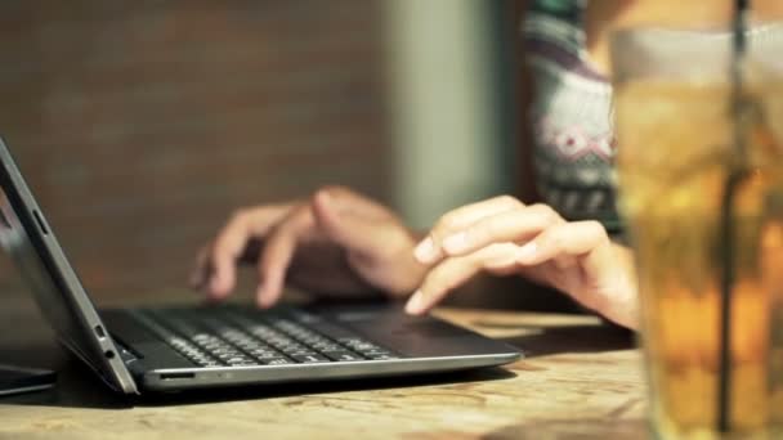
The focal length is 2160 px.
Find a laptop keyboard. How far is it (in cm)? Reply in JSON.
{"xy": [258, 336], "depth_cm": 164.0}
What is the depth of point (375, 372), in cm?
149.8
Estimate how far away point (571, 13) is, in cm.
229.3
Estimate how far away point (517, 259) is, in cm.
161.3
